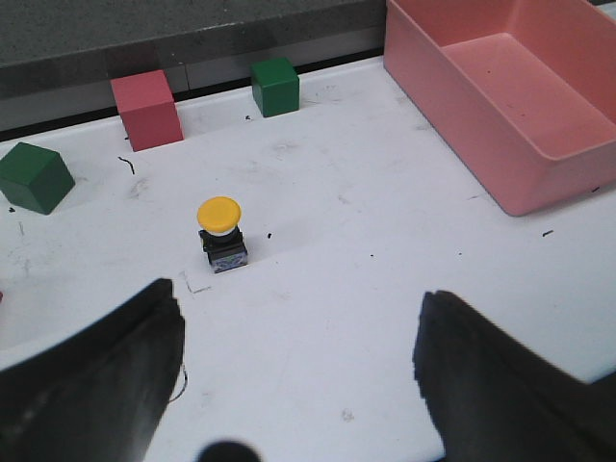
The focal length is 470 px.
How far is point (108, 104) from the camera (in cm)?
58.1
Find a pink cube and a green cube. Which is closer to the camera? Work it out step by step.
Pink cube: at (144, 98), depth ≈ 51.7 cm
Green cube: at (37, 180), depth ≈ 46.6 cm
Compare the depths: 46.6 < 51.7
Closer: green cube
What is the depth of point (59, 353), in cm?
7.7
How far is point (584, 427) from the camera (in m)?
0.064
